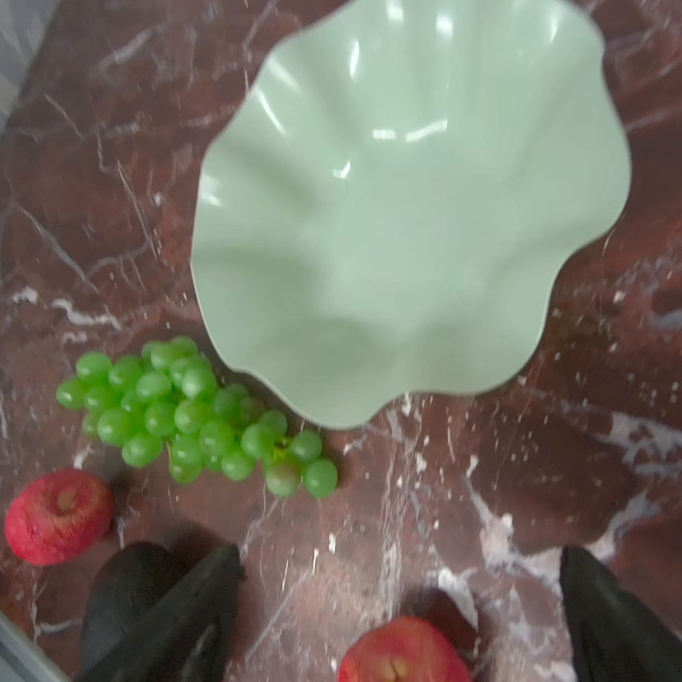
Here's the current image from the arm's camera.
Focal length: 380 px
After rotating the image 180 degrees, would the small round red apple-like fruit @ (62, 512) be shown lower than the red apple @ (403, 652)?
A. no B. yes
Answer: B.
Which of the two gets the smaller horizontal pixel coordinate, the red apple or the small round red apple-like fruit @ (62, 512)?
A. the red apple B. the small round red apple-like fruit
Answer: B.
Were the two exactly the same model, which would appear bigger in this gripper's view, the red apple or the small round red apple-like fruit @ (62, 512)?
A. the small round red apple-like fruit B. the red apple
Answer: B.
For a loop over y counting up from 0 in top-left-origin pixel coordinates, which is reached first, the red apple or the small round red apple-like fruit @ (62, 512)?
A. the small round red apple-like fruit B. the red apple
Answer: A.
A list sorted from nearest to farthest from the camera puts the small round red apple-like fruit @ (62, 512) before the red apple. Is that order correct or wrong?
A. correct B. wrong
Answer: B.
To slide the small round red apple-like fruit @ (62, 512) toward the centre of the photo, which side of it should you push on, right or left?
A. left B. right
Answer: A.
